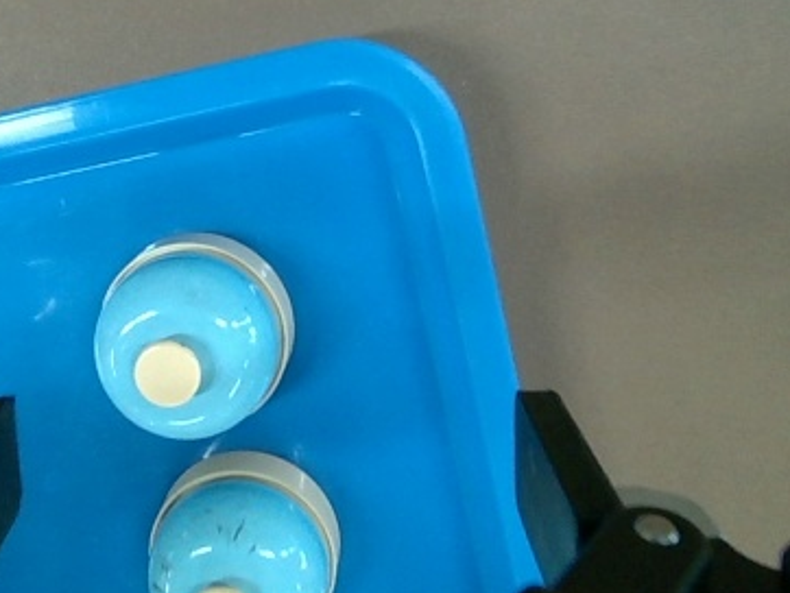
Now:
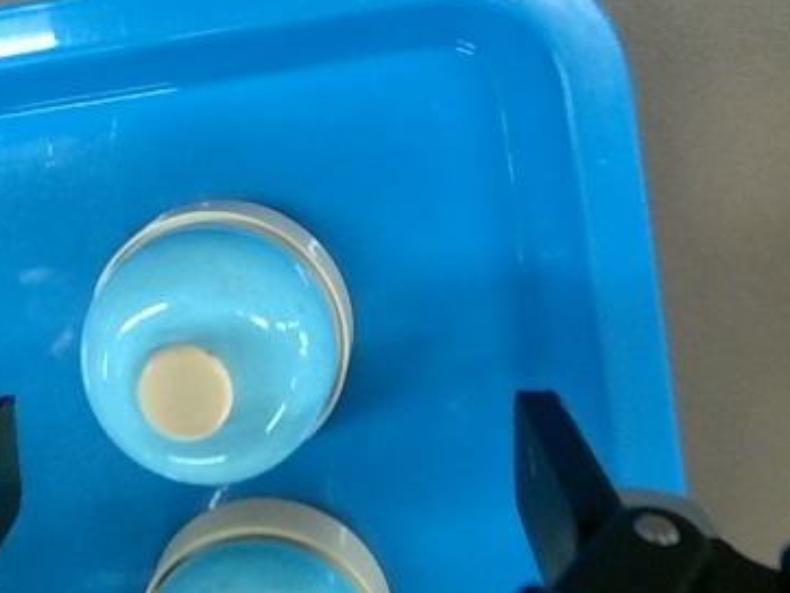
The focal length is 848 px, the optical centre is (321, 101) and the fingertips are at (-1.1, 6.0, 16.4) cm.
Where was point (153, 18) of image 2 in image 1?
[132, 110]
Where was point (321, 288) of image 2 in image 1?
[264, 294]
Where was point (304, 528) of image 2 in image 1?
[265, 469]
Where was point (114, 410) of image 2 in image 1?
[120, 390]
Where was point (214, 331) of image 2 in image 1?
[186, 330]
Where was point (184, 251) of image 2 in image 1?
[163, 274]
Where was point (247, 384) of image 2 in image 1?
[212, 367]
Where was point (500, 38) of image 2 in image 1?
[378, 110]
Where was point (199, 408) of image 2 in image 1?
[179, 386]
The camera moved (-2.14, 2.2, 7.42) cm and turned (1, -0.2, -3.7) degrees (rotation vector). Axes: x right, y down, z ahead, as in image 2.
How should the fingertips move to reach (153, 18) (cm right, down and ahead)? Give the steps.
Same point in image 1: (132, 110)
Lens distortion: small
Corrected for the turn = (132, 110) rotated by (-1, 0.2, 3.7) degrees = (134, 113)
Shift in y = 113 − 18 = 95 px
Pixels from centre = 113 − 101 = 12 px
Depth = (focal length × move down − pixels from centre × move ahead) / shift = (848 × 2.2 − 12 × 7.42) / 95 = (1865.6 − 89.04) / 95 = 1776.56 / 95 = 18.7 cm
Right of the camera = (x − centre x) × depth / focal length = (153 − 321) × 18.7 / 848 = -3.7 cm
Down from the camera = (y − centre y) × depth / focal length = (18 − 101) × 18.7 / 848 = -1.8 cm
Offset = (right, down, depth) − fingertips = (-3.7, -1.8, 18.7) − (-1.1, 6.0, 16.4) = (-2.6, -7.8, 2.3) cm
Between the fingers? no
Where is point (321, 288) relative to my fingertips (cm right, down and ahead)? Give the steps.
Same point in image 1: (264, 294)
Lens distortion: small
Corrected for the turn = (264, 294) rotated by (-1, 0.2, 3.7) degrees = (254, 306)
Shift in x = 254 − 321 = -67 px
Pixels from centre = 254 − 321 = -67 px
Depth = (focal length × move right − pixels from centre × move ahead) / shift = (848 × (-2.14) − (-67) × 7.42) / (-67) = (-1814.72 − (-497.14)) / (-67) = -1317.58 / (-67) = 19.7 cm
Right of the camera = (x − centre x) × depth / focal length = (321 − 321) × 19.7 / 848 = 0.0 cm
Down from the camera = (y − centre y) × depth / focal length = (288 − 101) × 19.7 / 848 = 4.3 cm
Offset = (right, down, depth) − fingertips = (0.0, 4.3, 19.7) − (-1.1, 6.0, 16.4) = (1.1, -1.7, 3.3) cm
Between the fingers? no
